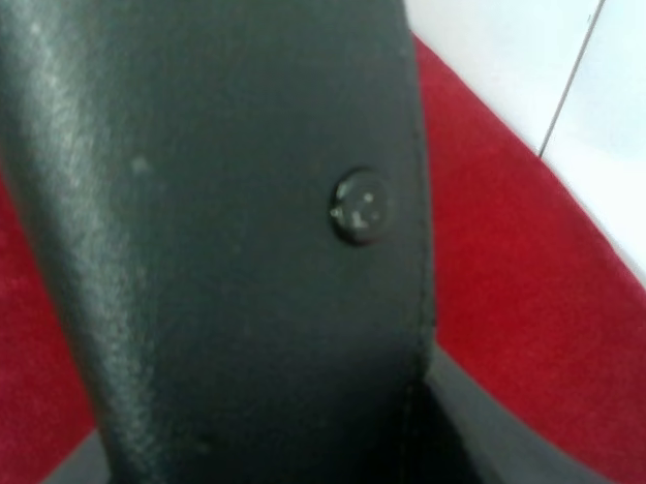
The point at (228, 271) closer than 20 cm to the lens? yes
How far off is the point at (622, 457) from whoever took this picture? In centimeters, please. 31.6 cm
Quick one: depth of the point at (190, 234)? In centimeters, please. 7.3 cm
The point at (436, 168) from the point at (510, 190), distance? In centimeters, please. 4.8 cm
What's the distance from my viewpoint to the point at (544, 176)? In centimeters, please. 40.5 cm
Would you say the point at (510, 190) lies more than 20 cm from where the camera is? yes
